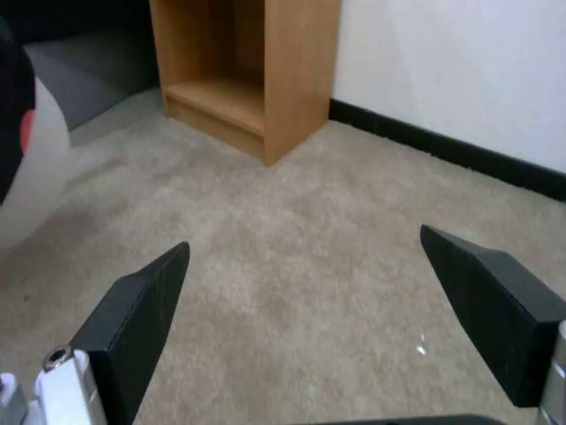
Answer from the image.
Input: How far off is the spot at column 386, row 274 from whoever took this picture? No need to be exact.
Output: I'd say 48 cm.
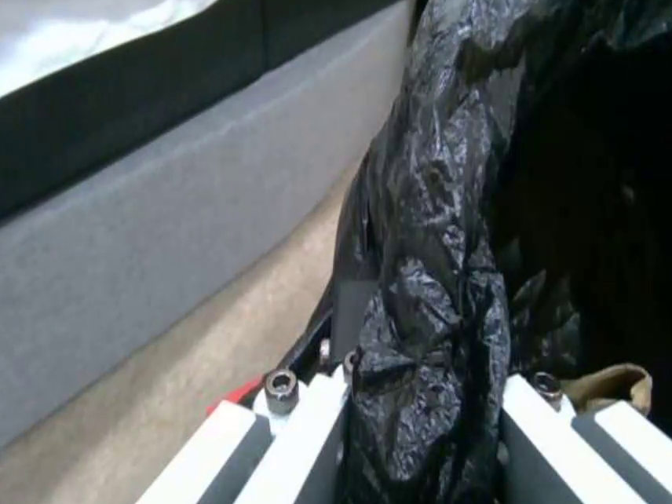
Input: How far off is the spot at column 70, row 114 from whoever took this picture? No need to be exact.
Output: I'd say 30 cm.
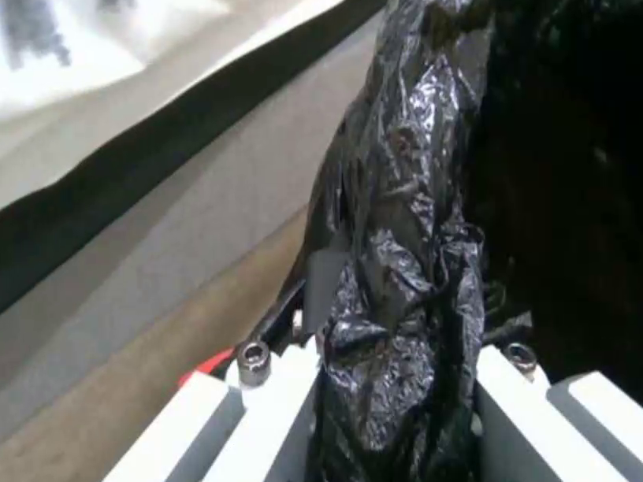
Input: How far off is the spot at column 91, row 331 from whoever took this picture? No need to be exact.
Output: I'd say 41 cm.
